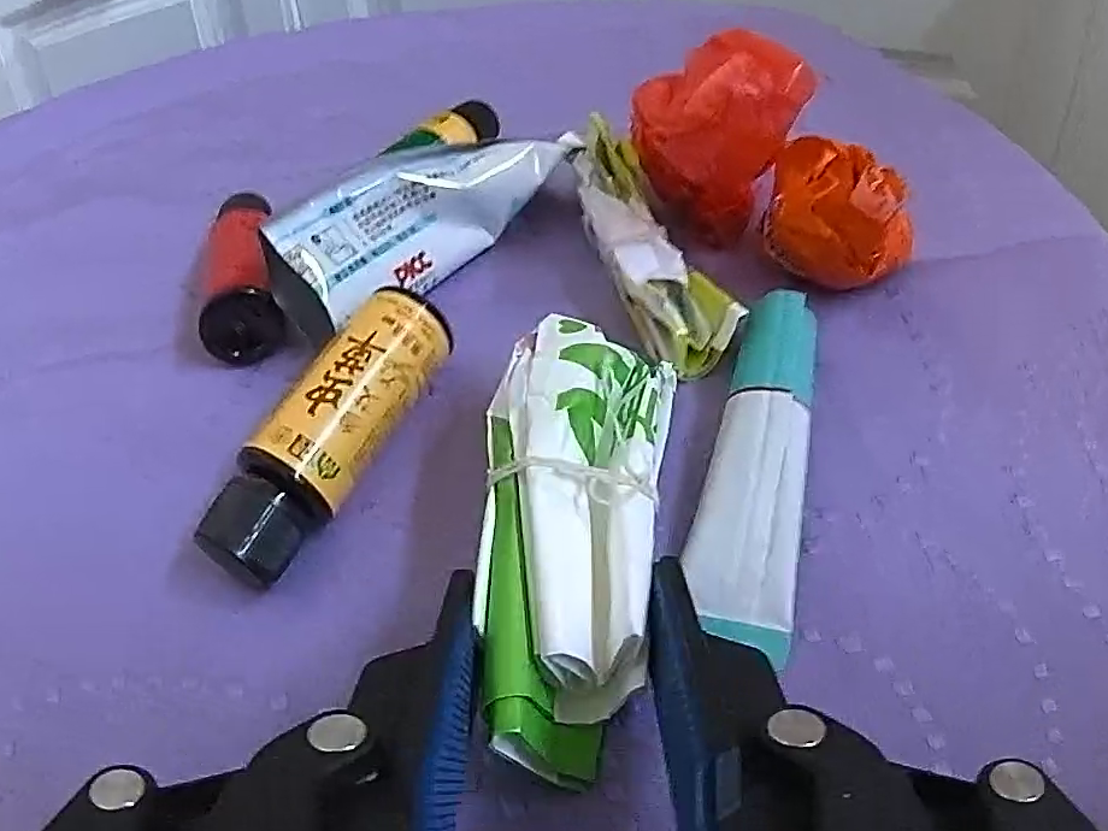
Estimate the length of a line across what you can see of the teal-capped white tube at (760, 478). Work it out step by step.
Real span: about 2.1 cm
Edge pixels: (706, 473), (808, 483)
Span in the image = sqrt((808 - 706)^2 + (483 - 473)^2) = 102 px
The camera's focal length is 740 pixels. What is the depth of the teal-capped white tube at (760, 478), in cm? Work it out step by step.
Depth = focal length * real span / span in the image = 740 * 2.1 / 102 = 15.2 cm
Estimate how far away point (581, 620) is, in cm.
10.3
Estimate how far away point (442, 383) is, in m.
0.17
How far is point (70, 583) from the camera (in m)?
0.14
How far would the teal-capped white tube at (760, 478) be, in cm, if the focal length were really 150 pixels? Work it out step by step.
Depth = focal length * real span / span in the image = 150 * 2.1 / 102 = 3.1 cm
